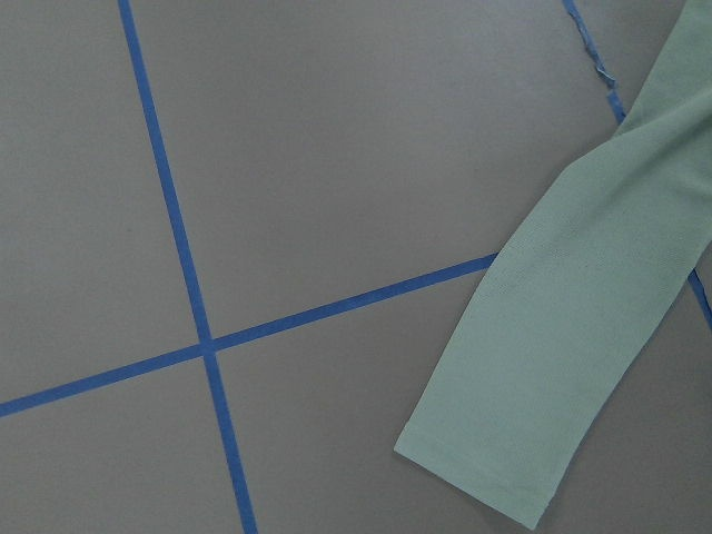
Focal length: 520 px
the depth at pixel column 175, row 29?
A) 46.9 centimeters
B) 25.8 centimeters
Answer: A) 46.9 centimeters
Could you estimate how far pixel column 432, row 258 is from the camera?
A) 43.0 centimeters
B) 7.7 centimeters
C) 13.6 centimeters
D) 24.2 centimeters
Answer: A) 43.0 centimeters
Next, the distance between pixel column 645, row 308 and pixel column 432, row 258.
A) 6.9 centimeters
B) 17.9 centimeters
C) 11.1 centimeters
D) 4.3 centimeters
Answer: B) 17.9 centimeters
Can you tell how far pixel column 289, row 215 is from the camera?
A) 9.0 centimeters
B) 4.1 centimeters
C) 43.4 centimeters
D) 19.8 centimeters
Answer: C) 43.4 centimeters
